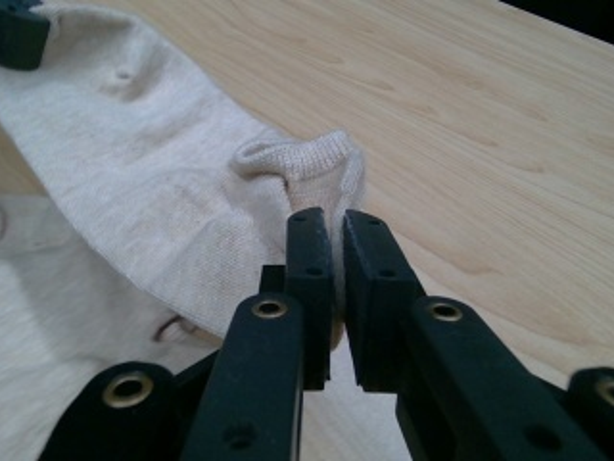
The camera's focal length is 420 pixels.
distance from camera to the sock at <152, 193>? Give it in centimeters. In this image, the depth of the sock at <152, 193> is roughly 12.2 cm.
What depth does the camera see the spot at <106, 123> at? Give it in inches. Measured from the camera, the spot at <106, 123> is 5.9 in away.
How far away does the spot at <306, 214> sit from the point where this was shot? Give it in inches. The range from the camera to the spot at <306, 214> is 3.9 in.
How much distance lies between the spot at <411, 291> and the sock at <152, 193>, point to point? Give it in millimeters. The sock at <152, 193> lies at a distance from the spot at <411, 291> of about 83 mm.
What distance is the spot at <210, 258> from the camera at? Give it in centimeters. The spot at <210, 258> is at a depth of 10.1 cm.
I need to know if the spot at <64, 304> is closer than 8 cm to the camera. no
